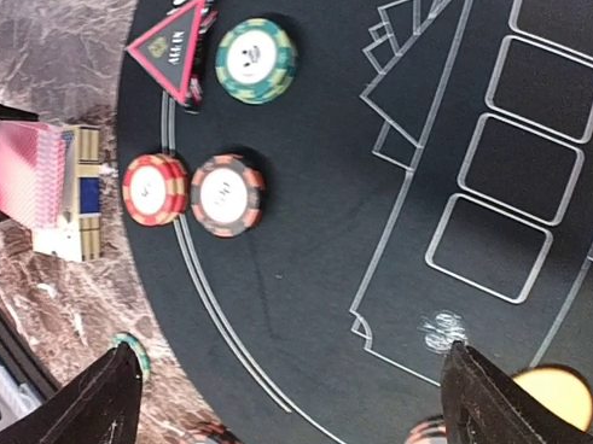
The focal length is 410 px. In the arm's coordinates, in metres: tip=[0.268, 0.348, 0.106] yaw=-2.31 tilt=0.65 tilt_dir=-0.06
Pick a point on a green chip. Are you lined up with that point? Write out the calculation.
Green chip: pixel (256, 52)
Spot straight below the gripper: (379, 289)
Offset right in the image ~ -0.056 m
Offset up in the image ~ 0.110 m
Image right, in the arm's axes = (cos(yaw), sin(yaw)) = (cos(-2.31), sin(-2.31)) = (-0.674, -0.739)
Image up, in the arm's axes = (-sin(yaw), cos(yaw)) = (0.739, -0.674)
Move = offset right * image right + offset up * image up = -0.056 * (-0.674, -0.739) + 0.110 * (0.739, -0.674) = (0.119, -0.033) m
Target = tip + move = (0.268, 0.348) + (0.119, -0.033) = (0.387, 0.315) m
Distance to move = sqrt(0.119**2 + (-0.033)**2) = 0.123 m
Lined up (within 0.02 m)? 0.123 >= 0.02, so no
